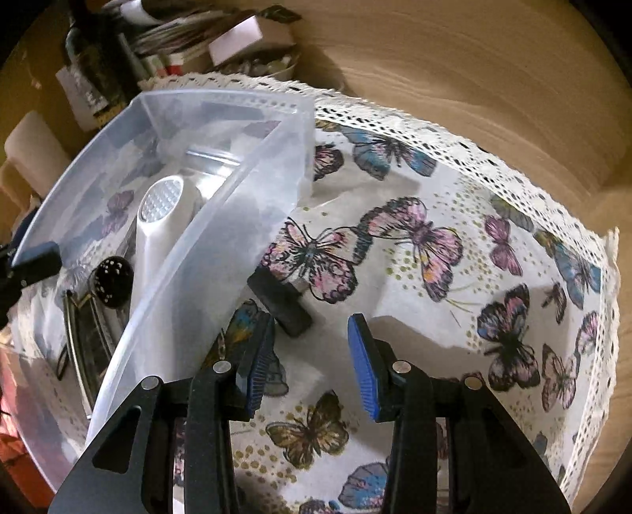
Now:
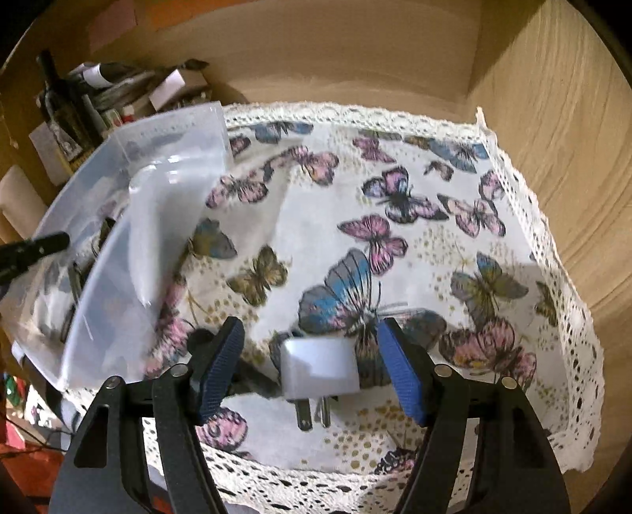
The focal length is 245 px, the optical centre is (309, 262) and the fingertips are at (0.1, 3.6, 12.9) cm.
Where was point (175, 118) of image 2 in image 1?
[232, 98]
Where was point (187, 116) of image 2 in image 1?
[250, 101]
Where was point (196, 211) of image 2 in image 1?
[239, 278]
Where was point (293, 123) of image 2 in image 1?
[410, 148]
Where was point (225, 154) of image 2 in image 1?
[302, 181]
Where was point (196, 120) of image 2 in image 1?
[266, 111]
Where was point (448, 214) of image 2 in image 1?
[541, 377]
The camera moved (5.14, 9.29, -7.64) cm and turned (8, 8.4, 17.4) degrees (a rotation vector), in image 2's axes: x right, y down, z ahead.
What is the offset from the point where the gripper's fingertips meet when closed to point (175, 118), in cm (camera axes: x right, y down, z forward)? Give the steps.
In image 1: (232, 98)
Lens distortion: too large to triangulate
Depth ≈ 19.6 cm
Right of the camera ≈ -14.2 cm
Down from the camera ≈ -15.2 cm
From the fingertips = (right, down, depth) - fingertips = (-14.2, -15.2, 19.6) - (0.1, 3.6, 12.9) = (-14.3, -18.8, 6.7) cm
Between the fingers? no
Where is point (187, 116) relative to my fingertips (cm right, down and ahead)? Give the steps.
In image 1: (250, 101)
Lens distortion: too large to triangulate
Depth ≈ 19.5 cm
Right of the camera ≈ -12.5 cm
Down from the camera ≈ -15.0 cm
From the fingertips = (right, down, depth) - fingertips = (-12.5, -15.0, 19.5) - (0.1, 3.6, 12.9) = (-12.6, -18.6, 6.6) cm
Between the fingers? no
